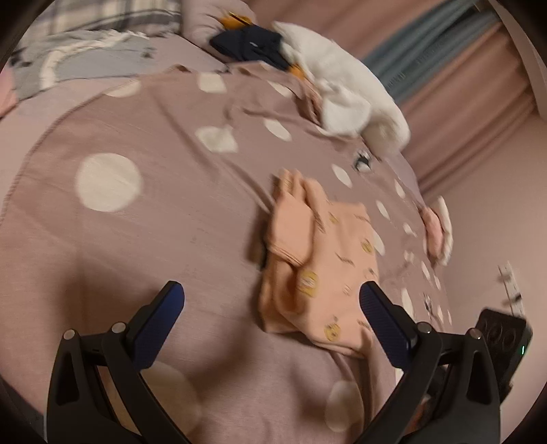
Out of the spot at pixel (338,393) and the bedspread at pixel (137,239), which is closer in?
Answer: The bedspread at pixel (137,239) is nearer.
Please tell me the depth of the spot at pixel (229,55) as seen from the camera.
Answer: Roughly 43.3 cm from the viewpoint.
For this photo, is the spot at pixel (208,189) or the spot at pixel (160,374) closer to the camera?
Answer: The spot at pixel (160,374) is nearer the lens.
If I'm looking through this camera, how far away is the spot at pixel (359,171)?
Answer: 59.6 cm or so.
